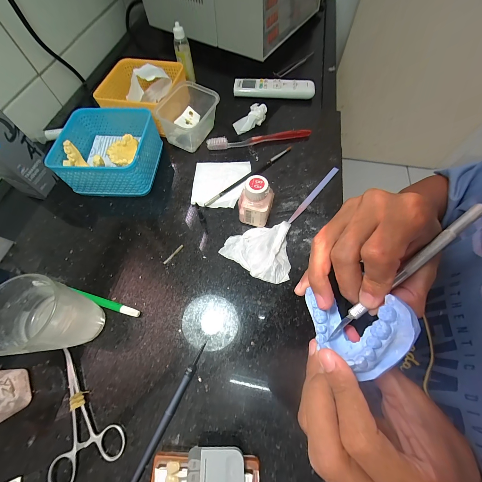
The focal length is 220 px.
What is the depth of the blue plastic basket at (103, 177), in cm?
35.6
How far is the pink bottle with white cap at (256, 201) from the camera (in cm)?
30.0
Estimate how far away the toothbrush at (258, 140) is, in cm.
39.9
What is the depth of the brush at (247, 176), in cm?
36.5
